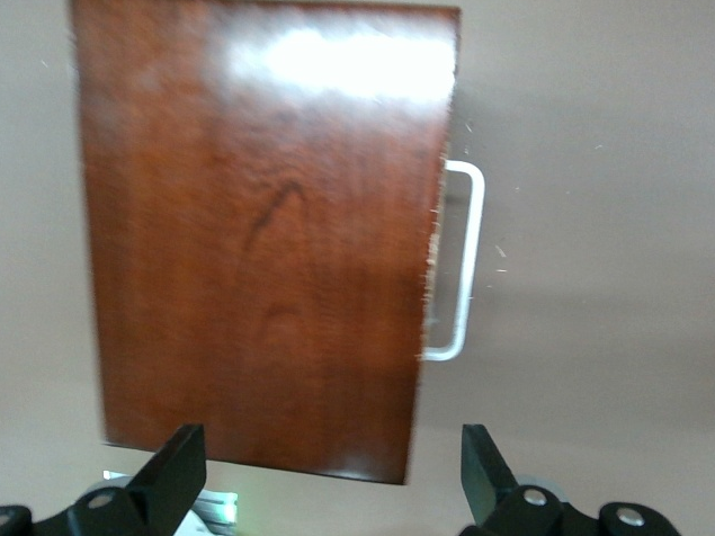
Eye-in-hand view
From the camera's viewpoint, is the box @ (262, 233) closer in than the handle @ (467, 262)? Write 1 for yes and 0 for no. 1
From the camera's viewpoint, is the spot at pixel (9, 383) closer in than the spot at pixel (327, 105)? Write 1 for yes and 0 for no. 0
From the camera's viewpoint, is the spot at pixel (589, 214) closer in than the spot at pixel (130, 53)? Write 1 for yes and 0 for no. 0
From the camera's viewpoint, is the spot at pixel (318, 188) closer in than the spot at pixel (648, 17)? Write 1 for yes and 0 for no. 1
Please compute the straight-line distance between the box @ (262, 233) and the handle @ (467, 262). Roughly is fine. 0.17 m.
